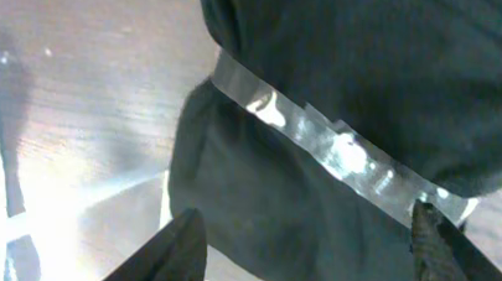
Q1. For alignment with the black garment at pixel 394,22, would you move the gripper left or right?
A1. In the photo, the black garment at pixel 394,22 is found to the right of the gripper.

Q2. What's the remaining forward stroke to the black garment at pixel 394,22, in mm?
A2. Counting only the direction the gripper points, the black garment at pixel 394,22 is ahead of the jaw tips by 34 mm.

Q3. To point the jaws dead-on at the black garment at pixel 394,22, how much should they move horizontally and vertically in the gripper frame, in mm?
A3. Aligning the claw with the black garment at pixel 394,22 in the end effector's frame takes 28 mm right and 41 mm up.

